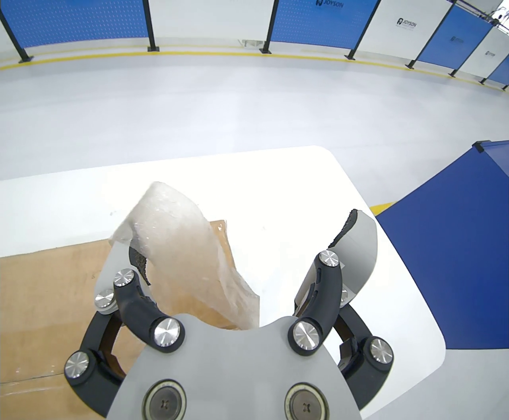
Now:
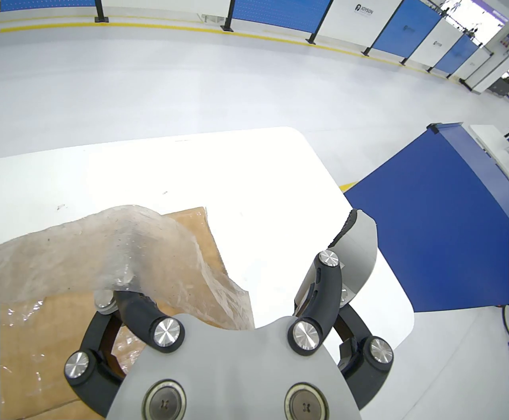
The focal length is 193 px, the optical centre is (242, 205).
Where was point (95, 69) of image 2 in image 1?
[149, 92]
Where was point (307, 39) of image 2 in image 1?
[347, 56]
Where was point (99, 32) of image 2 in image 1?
[151, 60]
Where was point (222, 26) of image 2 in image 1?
[261, 49]
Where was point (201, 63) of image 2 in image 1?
[240, 85]
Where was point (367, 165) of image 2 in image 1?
[409, 183]
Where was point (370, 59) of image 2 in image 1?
[416, 72]
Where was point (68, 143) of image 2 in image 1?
[123, 156]
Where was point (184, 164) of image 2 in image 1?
[215, 180]
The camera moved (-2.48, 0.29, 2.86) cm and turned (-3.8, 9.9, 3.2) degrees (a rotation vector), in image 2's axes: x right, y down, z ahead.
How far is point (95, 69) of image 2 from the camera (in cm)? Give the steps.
Match in image 1: (149, 92)
Lens distortion: too large to triangulate
Depth ≈ 144.6 cm
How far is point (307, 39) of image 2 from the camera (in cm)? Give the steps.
Match in image 1: (347, 56)
Lens distortion: too large to triangulate
Depth ≈ 282.6 cm
